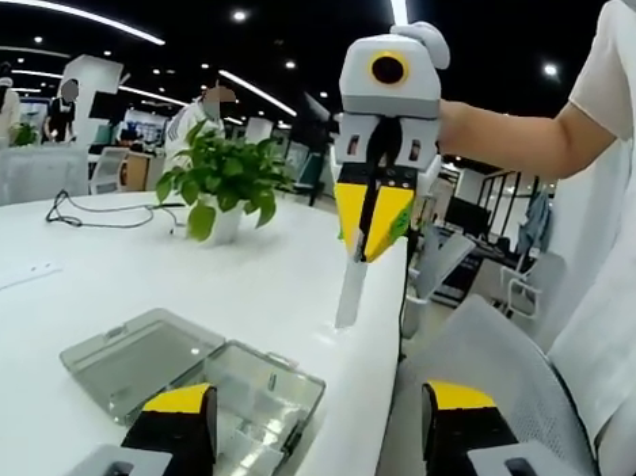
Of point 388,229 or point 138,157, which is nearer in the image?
point 388,229

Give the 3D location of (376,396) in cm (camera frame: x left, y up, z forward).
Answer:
(-7.3, -19.4, 30.8)

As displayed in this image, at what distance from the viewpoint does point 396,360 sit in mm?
401

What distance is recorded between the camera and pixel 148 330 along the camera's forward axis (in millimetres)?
282

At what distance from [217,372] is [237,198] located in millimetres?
491

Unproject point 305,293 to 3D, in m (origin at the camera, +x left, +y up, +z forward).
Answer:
(0.024, -0.110, 0.561)

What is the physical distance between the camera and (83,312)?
0.284 m

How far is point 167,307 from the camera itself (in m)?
0.376

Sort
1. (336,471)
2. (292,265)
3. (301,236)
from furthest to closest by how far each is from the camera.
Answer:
(301,236)
(292,265)
(336,471)

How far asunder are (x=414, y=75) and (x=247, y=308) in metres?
0.401

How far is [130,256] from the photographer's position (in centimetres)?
49.2

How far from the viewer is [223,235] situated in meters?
0.707

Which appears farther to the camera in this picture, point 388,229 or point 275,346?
point 275,346

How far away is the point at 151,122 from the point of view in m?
4.504

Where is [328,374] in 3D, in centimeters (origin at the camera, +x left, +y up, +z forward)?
(-1.4, -17.3, 33.3)

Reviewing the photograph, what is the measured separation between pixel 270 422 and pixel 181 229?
637 millimetres

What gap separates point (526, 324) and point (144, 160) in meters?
5.328

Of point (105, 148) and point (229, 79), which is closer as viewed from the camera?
point (105, 148)

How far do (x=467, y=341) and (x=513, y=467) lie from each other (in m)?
0.299

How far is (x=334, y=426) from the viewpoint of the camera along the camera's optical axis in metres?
0.247

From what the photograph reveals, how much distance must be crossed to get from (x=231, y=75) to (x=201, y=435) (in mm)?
5564

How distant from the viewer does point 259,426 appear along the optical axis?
224 mm

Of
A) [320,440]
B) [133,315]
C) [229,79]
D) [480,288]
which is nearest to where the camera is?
[320,440]
